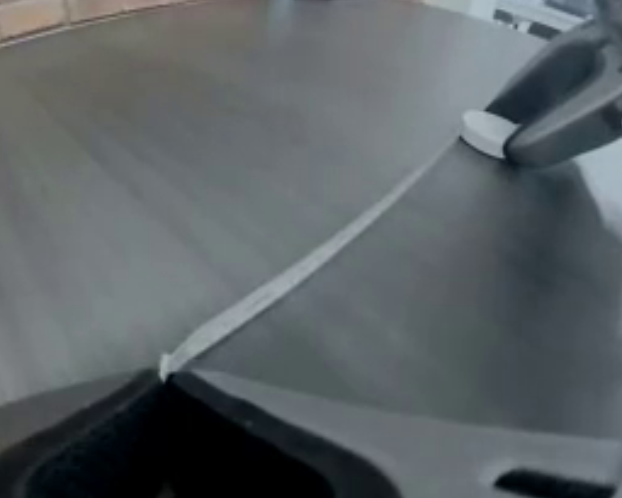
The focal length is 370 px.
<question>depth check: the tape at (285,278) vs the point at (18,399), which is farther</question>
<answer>the tape at (285,278)</answer>
